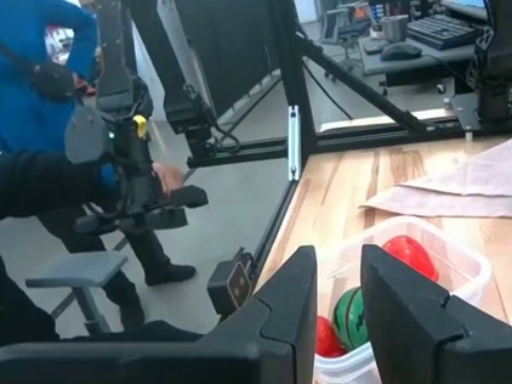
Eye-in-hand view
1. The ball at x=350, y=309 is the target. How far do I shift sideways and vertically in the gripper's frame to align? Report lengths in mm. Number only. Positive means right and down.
33, 165
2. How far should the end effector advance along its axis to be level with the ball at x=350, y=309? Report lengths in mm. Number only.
197
